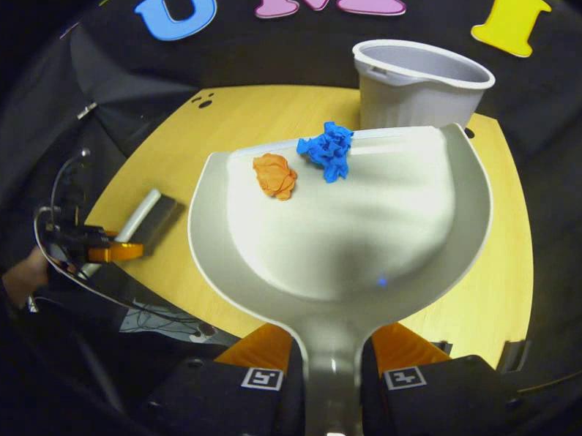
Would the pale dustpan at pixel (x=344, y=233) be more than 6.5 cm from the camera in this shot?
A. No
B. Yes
B
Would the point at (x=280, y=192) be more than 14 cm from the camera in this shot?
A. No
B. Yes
B
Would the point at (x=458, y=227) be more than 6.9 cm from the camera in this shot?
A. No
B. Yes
B
